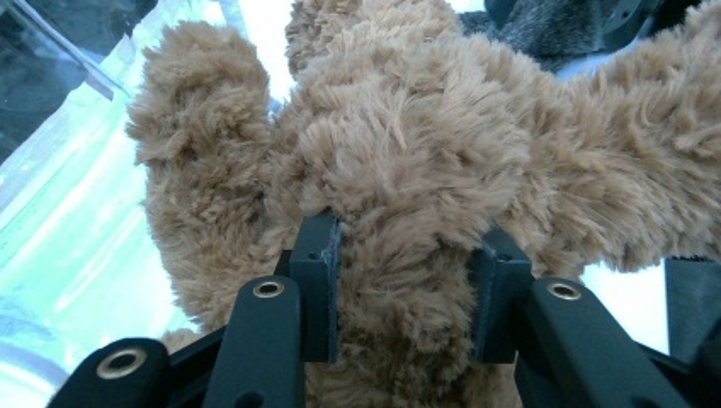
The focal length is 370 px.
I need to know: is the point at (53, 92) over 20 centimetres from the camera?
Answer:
Yes.
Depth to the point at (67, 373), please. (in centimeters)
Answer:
Approx. 24.3 centimetres.
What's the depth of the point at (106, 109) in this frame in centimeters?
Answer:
Approx. 37.2 centimetres.
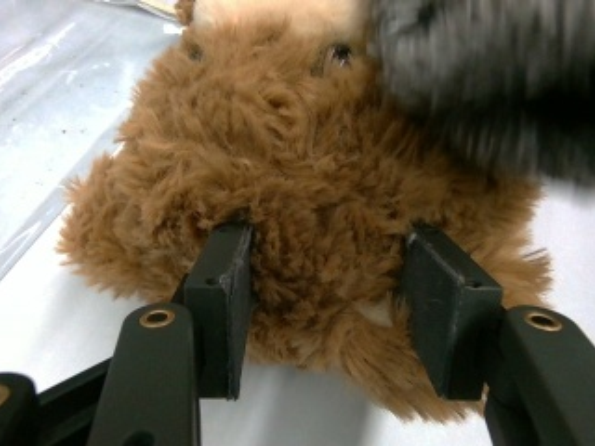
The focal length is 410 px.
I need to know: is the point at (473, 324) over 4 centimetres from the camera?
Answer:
Yes.
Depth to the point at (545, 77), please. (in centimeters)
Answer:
Approx. 8.1 centimetres.
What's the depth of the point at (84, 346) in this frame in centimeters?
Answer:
Approx. 15.7 centimetres.
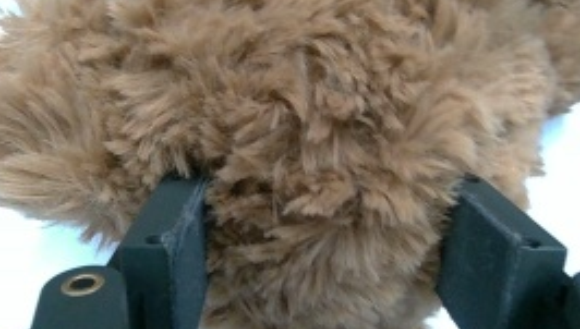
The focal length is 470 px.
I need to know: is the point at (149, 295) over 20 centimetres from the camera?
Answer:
No.
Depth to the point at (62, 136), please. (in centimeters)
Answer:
Approx. 10.3 centimetres.
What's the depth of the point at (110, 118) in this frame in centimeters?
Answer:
Approx. 9.6 centimetres.
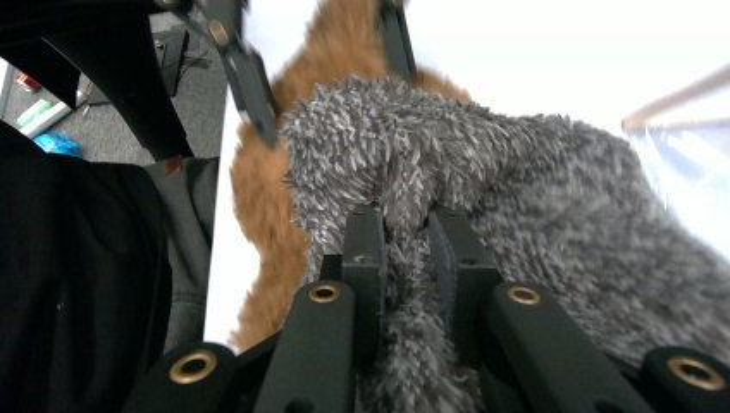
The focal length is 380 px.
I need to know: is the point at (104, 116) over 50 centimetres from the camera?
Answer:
Yes.
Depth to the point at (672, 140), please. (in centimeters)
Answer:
Approx. 24.8 centimetres.
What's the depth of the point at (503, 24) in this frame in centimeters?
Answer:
Approx. 30.8 centimetres.
